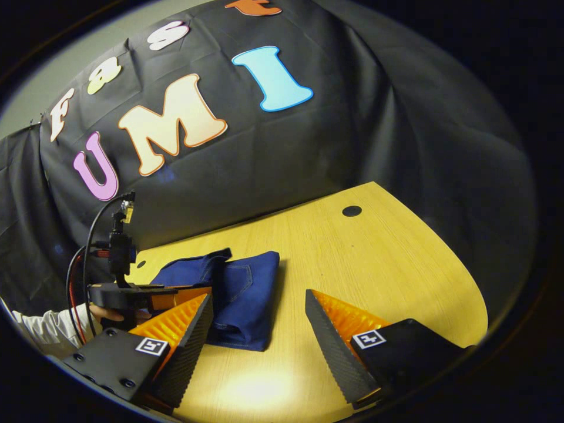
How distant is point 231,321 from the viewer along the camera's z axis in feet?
0.841

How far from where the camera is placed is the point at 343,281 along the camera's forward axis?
0.317 m

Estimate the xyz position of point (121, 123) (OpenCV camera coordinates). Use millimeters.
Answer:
(-579, -392, 423)

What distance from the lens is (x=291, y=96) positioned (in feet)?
1.517

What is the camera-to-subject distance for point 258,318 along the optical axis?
262 mm

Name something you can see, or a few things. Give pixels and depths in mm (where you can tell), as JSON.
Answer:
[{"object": "jeans", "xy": [241, 293], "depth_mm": 325}, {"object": "white sleeve", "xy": [50, 328]}]

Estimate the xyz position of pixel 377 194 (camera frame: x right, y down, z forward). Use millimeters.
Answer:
(297, -59, 522)

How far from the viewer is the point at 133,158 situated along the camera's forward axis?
1.637ft

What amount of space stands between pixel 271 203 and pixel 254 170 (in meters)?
0.141

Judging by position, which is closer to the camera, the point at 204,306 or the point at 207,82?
the point at 204,306

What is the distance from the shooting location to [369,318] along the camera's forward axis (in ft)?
0.300

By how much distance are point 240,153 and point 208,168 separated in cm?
12.0

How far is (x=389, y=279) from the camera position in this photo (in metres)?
0.276

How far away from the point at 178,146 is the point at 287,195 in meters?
0.414

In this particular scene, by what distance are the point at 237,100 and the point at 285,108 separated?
0.153 meters

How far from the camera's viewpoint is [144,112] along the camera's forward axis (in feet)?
1.418

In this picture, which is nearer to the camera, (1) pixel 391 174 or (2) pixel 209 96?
(2) pixel 209 96

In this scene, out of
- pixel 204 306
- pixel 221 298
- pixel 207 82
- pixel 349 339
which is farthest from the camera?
pixel 207 82
